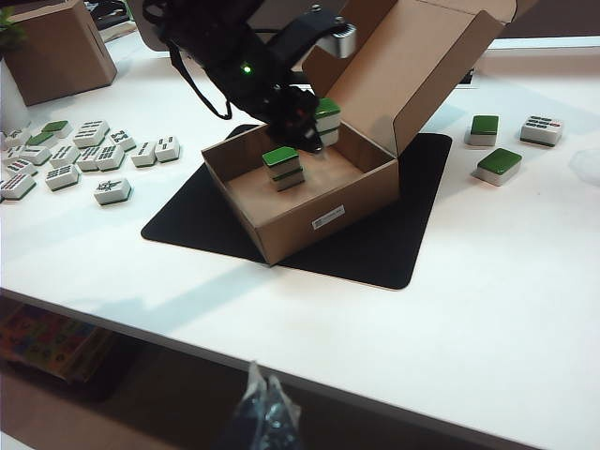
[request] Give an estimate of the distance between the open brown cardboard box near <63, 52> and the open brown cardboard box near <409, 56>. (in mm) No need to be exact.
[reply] about 808 millimeters
